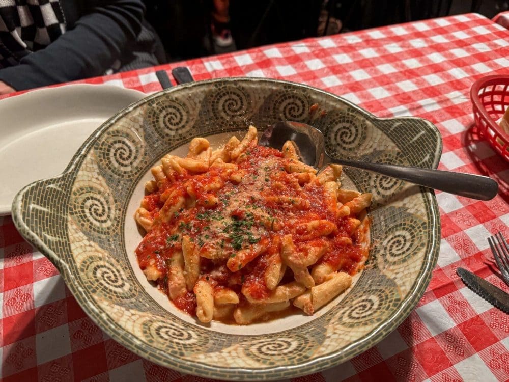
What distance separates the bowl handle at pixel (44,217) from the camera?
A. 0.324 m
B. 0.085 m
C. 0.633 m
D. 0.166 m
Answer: A
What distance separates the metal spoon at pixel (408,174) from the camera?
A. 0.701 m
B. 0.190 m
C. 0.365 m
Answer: C
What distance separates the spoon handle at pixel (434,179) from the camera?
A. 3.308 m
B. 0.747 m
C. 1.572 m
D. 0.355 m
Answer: D
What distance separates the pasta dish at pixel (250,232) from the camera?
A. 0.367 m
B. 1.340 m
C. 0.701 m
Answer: A
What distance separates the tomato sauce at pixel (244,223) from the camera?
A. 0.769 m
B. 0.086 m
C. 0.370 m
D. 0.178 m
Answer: C
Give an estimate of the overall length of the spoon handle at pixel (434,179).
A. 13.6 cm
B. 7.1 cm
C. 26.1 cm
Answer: A
